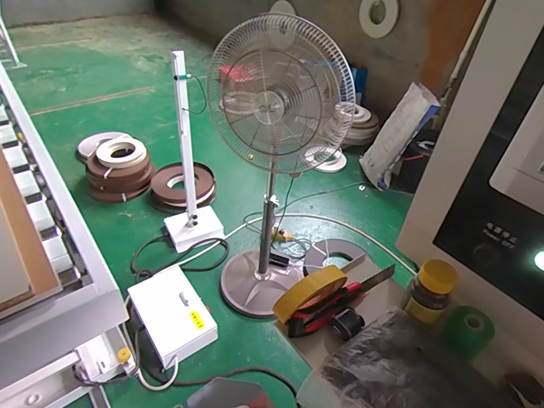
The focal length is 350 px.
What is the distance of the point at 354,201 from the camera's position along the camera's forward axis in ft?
7.936

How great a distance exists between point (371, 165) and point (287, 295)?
2136mm

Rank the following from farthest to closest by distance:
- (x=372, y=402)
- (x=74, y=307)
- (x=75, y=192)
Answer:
(x=75, y=192)
(x=74, y=307)
(x=372, y=402)

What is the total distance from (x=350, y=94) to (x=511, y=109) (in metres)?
0.691

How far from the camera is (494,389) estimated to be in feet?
1.468

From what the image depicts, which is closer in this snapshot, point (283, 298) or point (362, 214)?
point (283, 298)

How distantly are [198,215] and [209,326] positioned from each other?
0.692 meters

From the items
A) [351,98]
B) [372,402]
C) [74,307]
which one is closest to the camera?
[372,402]

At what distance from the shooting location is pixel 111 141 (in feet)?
7.033

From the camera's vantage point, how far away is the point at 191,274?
1.819 m

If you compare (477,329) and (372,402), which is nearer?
(372,402)

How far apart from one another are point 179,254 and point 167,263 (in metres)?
0.075

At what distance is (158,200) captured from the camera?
2.152 m

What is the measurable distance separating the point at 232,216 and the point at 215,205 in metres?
0.161

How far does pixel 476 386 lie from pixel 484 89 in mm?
366

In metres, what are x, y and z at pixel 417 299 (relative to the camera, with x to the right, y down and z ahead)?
(0.210, 0.138, 0.509)

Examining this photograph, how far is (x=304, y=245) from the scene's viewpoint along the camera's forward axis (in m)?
2.055

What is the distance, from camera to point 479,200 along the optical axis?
46.8 cm

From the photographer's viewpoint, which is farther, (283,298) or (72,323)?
(72,323)

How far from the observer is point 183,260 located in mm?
1870

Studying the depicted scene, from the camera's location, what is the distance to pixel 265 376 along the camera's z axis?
58.11 inches

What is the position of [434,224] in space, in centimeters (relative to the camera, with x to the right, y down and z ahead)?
(24.8, 3.2, 54.0)

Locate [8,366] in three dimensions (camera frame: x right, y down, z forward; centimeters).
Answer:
(-53.8, 33.2, 72.1)
